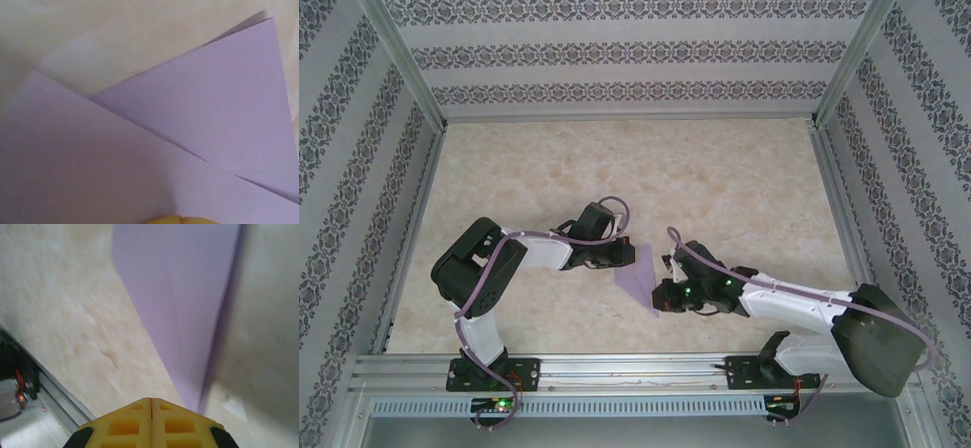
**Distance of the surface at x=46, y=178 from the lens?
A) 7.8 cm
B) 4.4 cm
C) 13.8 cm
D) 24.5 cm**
A) 7.8 cm

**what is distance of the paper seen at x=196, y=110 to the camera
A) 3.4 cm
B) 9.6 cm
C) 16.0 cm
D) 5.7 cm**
B) 9.6 cm

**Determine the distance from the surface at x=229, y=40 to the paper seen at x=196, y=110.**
1.8 cm.

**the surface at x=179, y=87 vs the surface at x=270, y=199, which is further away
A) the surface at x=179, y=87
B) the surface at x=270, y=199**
B) the surface at x=270, y=199

